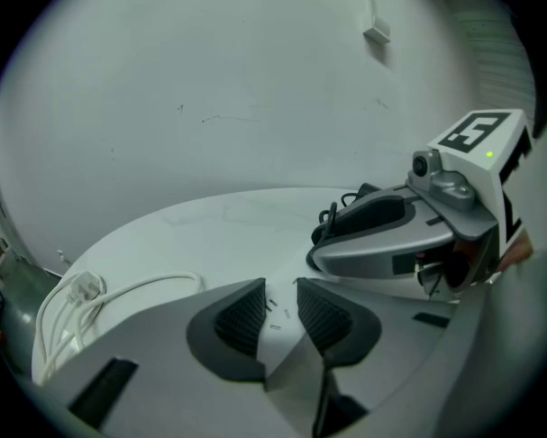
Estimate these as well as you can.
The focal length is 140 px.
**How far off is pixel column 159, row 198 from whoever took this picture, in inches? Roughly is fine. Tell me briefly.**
Somewhere near 13 in.

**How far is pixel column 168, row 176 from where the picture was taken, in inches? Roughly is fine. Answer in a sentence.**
I'd say 12 in.

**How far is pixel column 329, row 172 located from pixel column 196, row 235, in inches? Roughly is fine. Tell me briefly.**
Approximately 15 in.

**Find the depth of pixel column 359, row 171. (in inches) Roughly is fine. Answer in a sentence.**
It's roughly 16 in from the lens.

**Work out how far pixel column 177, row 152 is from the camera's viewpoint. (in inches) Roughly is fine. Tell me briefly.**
Estimated at 11 in.

